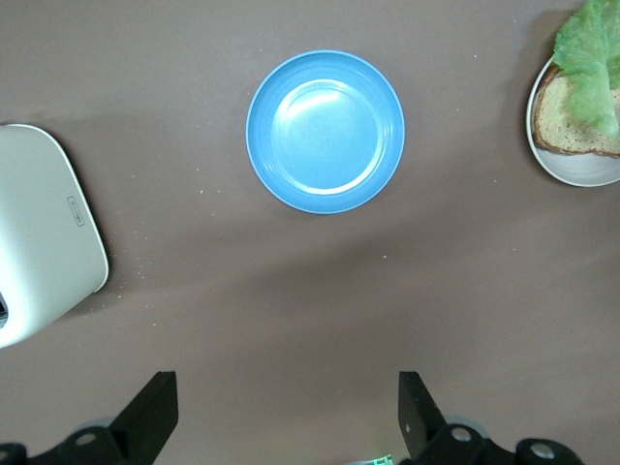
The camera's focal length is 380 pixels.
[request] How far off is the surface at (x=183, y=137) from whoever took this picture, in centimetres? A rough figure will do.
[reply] The surface at (x=183, y=137) sits about 48 centimetres away.
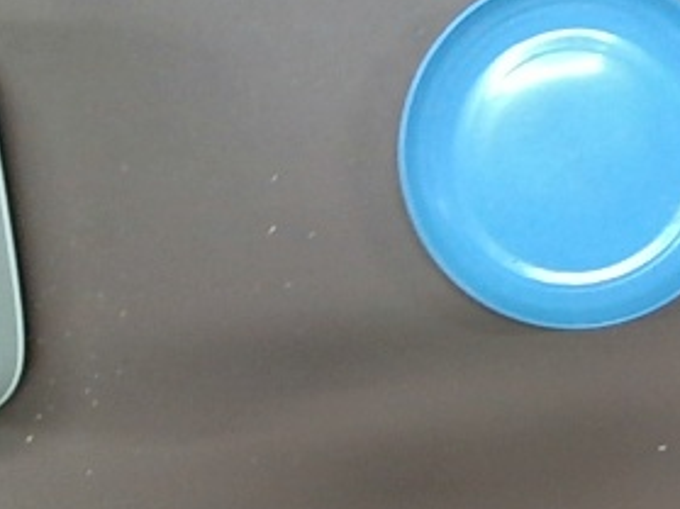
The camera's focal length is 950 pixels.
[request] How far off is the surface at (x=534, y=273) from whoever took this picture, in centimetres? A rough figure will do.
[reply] The surface at (x=534, y=273) sits about 54 centimetres away.
